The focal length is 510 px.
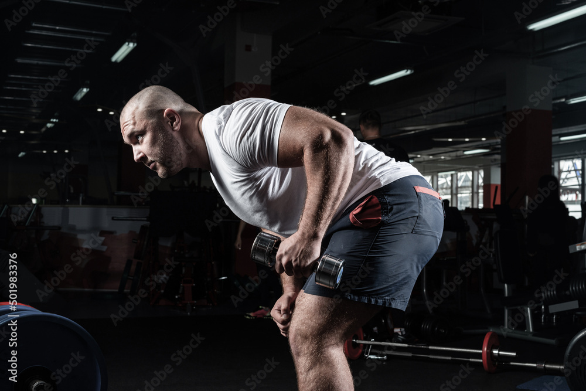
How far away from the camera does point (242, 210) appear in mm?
1445

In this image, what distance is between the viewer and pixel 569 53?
27.5ft

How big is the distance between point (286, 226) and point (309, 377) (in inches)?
16.6

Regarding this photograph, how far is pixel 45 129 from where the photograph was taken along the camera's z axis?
606 inches

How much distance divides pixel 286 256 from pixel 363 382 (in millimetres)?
1667

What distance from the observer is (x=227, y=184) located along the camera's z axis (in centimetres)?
139

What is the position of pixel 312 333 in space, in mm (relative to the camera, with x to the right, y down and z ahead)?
(50, 349, 1303)

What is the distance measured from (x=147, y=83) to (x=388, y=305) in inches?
369

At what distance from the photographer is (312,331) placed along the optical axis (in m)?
1.30

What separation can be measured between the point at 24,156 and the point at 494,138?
13.4m

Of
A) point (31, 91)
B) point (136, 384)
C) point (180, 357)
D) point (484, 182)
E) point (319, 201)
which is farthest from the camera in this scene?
point (484, 182)

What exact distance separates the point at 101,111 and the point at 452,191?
41.0 feet

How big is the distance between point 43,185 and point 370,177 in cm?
1642

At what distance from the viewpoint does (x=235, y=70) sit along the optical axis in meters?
5.94

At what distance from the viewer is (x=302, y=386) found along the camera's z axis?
1299 mm

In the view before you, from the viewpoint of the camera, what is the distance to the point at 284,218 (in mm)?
1454

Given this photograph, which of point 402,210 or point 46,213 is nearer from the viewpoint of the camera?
point 402,210

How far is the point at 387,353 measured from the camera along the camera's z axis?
2.91 m

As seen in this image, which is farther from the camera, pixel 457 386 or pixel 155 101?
pixel 457 386

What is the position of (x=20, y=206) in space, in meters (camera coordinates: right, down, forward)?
(-3.05, 0.12, 5.75)

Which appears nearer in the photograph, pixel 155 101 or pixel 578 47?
pixel 155 101

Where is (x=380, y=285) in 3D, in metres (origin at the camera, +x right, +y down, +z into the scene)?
(0.22, 0.23, 1.31)

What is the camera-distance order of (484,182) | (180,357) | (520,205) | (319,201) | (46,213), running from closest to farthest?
(319,201) → (180,357) → (46,213) → (520,205) → (484,182)
